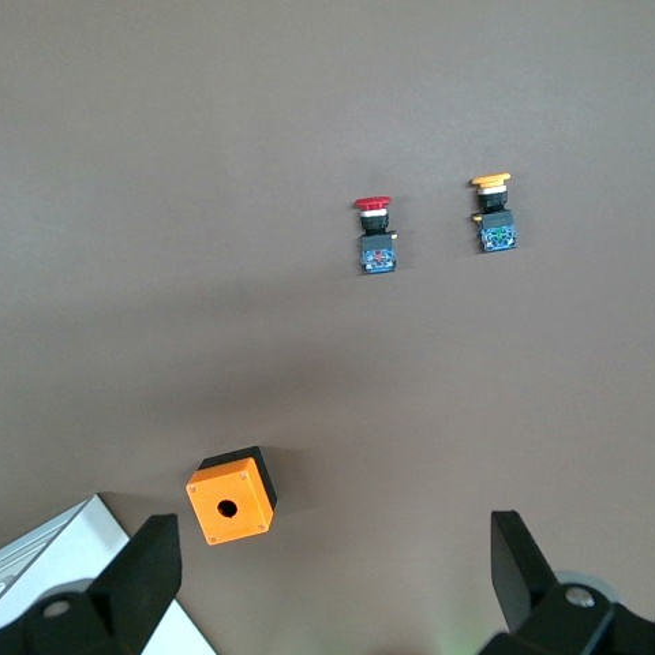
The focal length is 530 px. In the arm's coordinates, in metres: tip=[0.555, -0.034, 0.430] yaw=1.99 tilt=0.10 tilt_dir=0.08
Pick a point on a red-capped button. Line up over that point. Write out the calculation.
Red-capped button: at (381, 201)
Going straight down, the gripper lands at: (369, 303)
Error right in the image ≈ 0.015 m
Error up in the image ≈ 0.109 m
Image right, in the arm's axes = (cos(yaw), sin(yaw)) = (cos(1.99), sin(1.99)) = (-0.407, 0.913)
Image up, in the arm's axes = (-sin(yaw), cos(yaw)) = (-0.913, -0.407)
Move = error right × image right + error up × image up = 0.015 × (-0.407, 0.913) + 0.109 × (-0.913, -0.407) = (-0.106, -0.031) m
New position = tip + move = (0.555, -0.034) + (-0.106, -0.031) = (0.449, -0.065) m
Length of the move = √((-0.106)² + (-0.031)²) = 0.110 m
Lined up already (within 0.02 m)? 0.110 ≥ 0.02, so no
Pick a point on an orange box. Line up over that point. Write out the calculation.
Orange box: at (232, 494)
Going straight down, the gripper lands at: (369, 303)
Error right in the image ≈ -0.149 m
Error up in the image ≈ -0.200 m
Image right, in the arm's axes = (cos(yaw), sin(yaw)) = (cos(1.99), sin(1.99)) = (-0.407, 0.913)
Image up, in the arm's axes = (-sin(yaw), cos(yaw)) = (-0.913, -0.407)
Move = error right × image right + error up × image up = -0.149 × (-0.407, 0.913) + (-0.200) × (-0.913, -0.407) = (0.243, -0.055) m
New position = tip + move = (0.555, -0.034) + (0.243, -0.055) = (0.798, -0.089) m
Length of the move = √(0.243² + (-0.055)²) = 0.249 m
Lined up already (within 0.02 m)? 0.249 ≥ 0.02, so no
